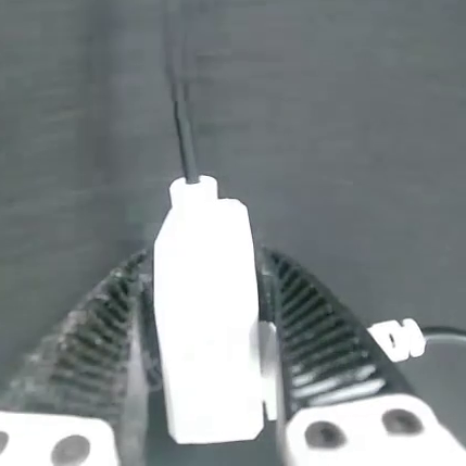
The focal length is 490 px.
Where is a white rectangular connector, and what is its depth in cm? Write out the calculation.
Location: (206, 304)
Endpoints: (200, 177), (212, 442)
Apparent span = √((212 − 200)² + (442 − 177)²) = 265 px
Physical span ≈ 6.6 cm
Depth = focal length × physical span ÷ apparent span = 490 × 6.6 ÷ 265 = 12.2 cm
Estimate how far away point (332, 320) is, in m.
0.10
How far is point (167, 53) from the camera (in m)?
0.14
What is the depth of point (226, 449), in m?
0.16
